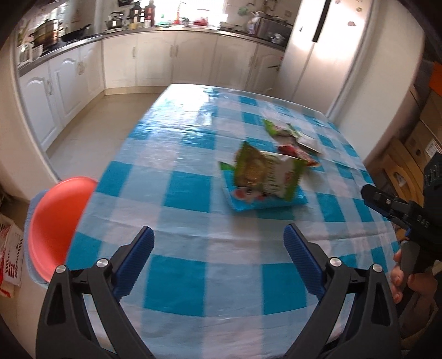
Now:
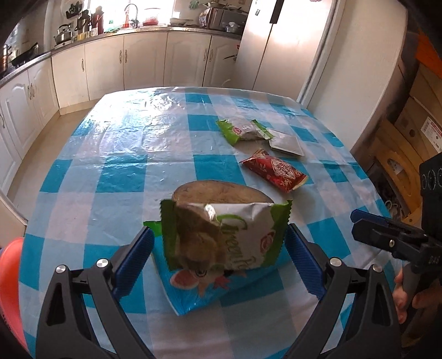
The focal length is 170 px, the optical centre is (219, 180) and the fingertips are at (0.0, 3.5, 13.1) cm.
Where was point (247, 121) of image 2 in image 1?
[284, 123]
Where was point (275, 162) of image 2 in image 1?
[298, 150]
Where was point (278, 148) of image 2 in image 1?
[302, 144]
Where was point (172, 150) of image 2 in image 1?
[232, 131]
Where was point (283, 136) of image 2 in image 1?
[308, 138]
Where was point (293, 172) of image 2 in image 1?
[310, 159]
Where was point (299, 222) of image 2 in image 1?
[310, 189]
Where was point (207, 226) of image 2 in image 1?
[261, 157]
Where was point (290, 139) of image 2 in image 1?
[313, 141]
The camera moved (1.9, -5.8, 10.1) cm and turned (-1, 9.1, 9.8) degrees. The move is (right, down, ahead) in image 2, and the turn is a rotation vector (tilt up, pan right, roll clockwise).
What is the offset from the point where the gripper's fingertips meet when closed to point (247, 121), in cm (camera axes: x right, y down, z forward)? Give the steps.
Same point in image 1: (284, 123)
Lens distortion: small
Corrected for the turn = (284, 123) rotated by (1, -9.1, -9.8) degrees = (245, 114)
Disparity in y = 114 - 121 = -7 px, too small to triangulate
Depth by eye ≈ 26.4 cm
Right of the camera ≈ 4.7 cm
Down from the camera ≈ -9.7 cm
From the fingertips = (right, down, depth) - fingertips = (4.7, -9.7, 26.4) - (0.0, 3.5, 13.1) = (4.7, -13.2, 13.3) cm
Between the fingers? no
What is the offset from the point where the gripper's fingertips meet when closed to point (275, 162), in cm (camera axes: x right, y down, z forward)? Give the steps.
Same point in image 1: (298, 150)
Lens distortion: too large to triangulate
Depth by eye ≈ 20.0 cm
Right of the camera ≈ 6.9 cm
Down from the camera ≈ -2.2 cm
From the fingertips = (right, down, depth) - fingertips = (6.9, -2.2, 20.0) - (0.0, 3.5, 13.1) = (6.9, -5.7, 6.9) cm
Between the fingers? no
